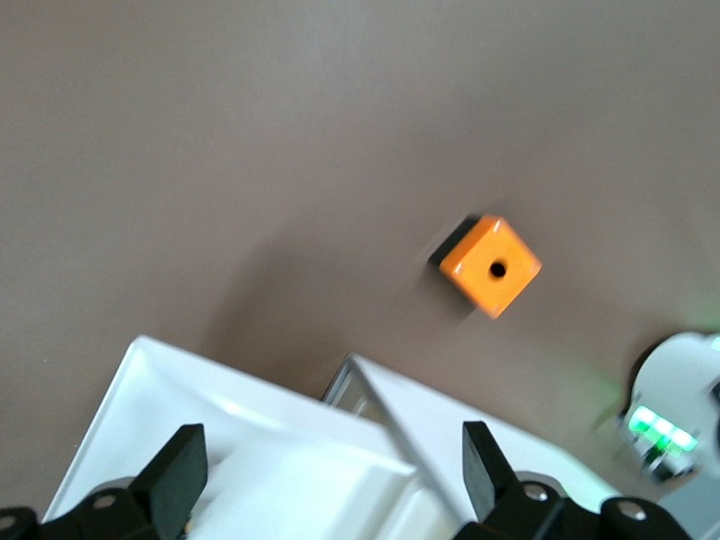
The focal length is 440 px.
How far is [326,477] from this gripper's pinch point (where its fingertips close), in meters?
0.216

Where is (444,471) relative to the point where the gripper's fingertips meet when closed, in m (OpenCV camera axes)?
(0.066, 0.076, 0.129)

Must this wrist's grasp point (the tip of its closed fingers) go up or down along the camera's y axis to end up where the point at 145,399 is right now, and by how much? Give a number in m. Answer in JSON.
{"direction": "down", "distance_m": 0.030}

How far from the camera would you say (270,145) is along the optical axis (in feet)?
1.394

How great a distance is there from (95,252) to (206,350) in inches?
5.62

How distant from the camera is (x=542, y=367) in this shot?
56.9 cm

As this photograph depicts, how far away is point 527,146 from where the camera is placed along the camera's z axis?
491 mm

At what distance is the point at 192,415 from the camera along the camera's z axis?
31.3 centimetres

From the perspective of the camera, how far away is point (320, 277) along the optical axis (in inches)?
18.41

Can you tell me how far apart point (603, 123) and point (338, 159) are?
320mm

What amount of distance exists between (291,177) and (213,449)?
0.257 meters

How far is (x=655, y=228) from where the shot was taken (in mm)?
561

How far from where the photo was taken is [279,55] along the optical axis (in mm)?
408

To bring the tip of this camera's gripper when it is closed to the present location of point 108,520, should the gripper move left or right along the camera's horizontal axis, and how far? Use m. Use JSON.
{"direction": "left", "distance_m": 0.046}

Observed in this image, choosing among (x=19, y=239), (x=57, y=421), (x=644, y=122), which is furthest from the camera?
(x=644, y=122)

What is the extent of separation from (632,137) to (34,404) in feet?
2.363

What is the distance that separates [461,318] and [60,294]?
0.423m

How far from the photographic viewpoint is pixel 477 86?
461mm

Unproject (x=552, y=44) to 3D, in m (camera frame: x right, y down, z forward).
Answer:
(0.207, -0.248, 0.470)

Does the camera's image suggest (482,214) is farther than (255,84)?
Yes

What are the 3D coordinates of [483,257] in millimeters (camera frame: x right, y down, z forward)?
(122, -15, 442)

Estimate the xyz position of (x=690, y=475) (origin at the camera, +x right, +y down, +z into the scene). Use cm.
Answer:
(52.2, 32.5, 68.8)

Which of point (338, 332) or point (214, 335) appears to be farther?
point (338, 332)

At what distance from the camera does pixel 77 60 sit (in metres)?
0.371

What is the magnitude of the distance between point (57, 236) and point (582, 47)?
1.882 ft

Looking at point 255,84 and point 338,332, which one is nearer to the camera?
point 255,84

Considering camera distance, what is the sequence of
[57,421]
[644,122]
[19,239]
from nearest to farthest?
1. [19,239]
2. [57,421]
3. [644,122]
